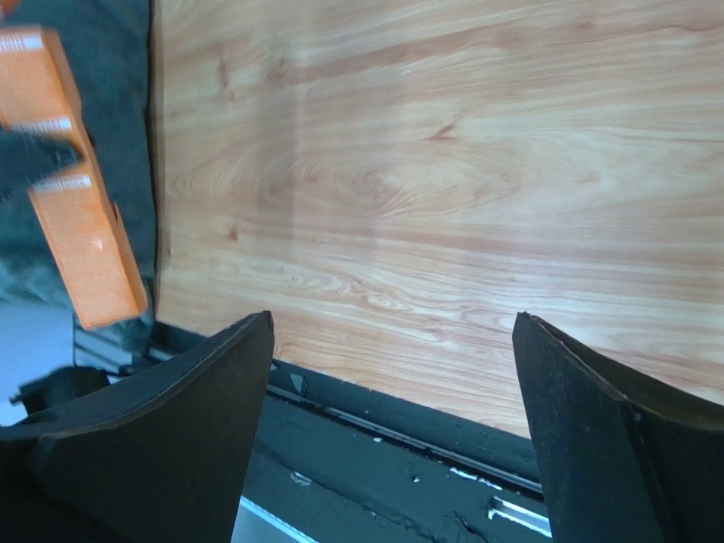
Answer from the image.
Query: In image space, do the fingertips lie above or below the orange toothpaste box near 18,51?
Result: Below.
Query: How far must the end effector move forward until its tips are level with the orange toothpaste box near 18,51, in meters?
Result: 0.144 meters.
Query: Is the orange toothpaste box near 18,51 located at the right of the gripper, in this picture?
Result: No.
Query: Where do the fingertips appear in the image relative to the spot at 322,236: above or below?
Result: Below.
